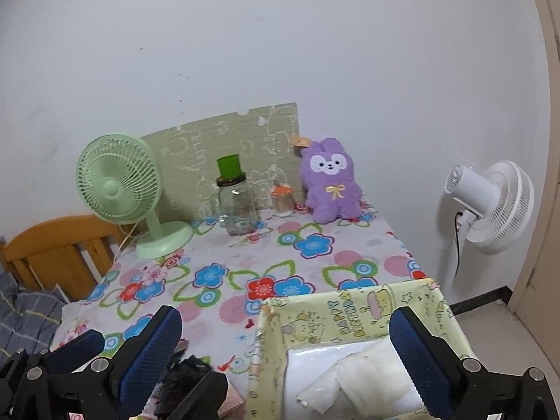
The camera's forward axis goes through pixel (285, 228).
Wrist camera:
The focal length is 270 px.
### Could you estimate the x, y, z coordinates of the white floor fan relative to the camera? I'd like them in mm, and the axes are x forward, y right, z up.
(570, 566, 76)

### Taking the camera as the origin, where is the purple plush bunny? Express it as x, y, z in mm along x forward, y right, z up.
(603, 111, 119)

